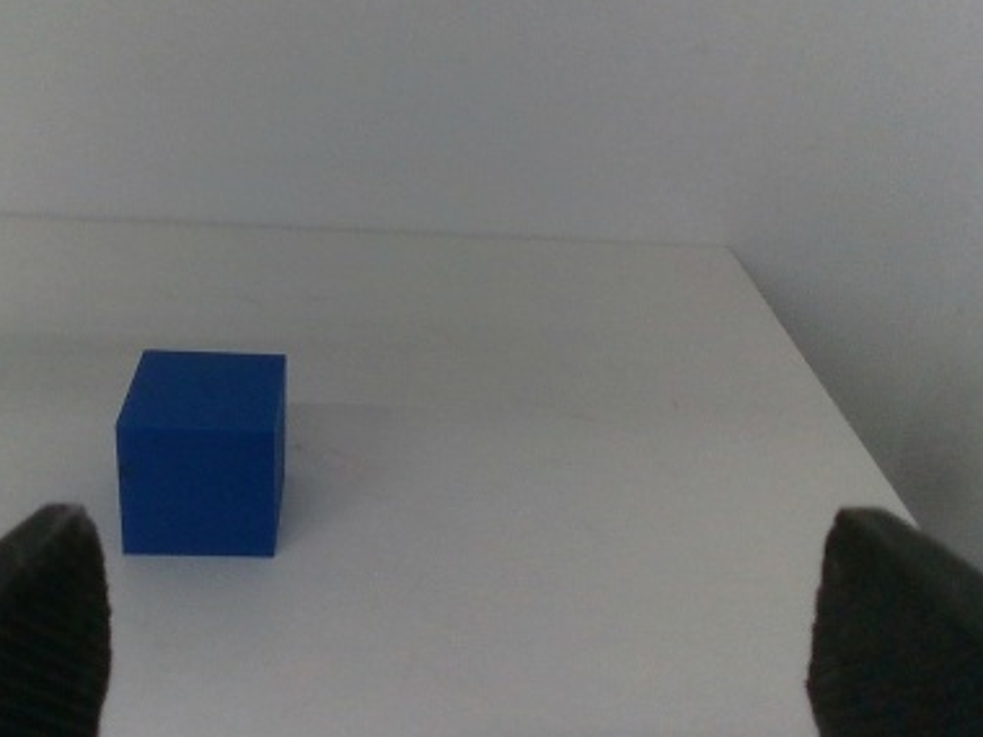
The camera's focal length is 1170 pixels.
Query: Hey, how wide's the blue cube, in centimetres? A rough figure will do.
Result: Around 5 cm
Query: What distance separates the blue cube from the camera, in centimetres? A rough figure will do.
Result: Around 38 cm
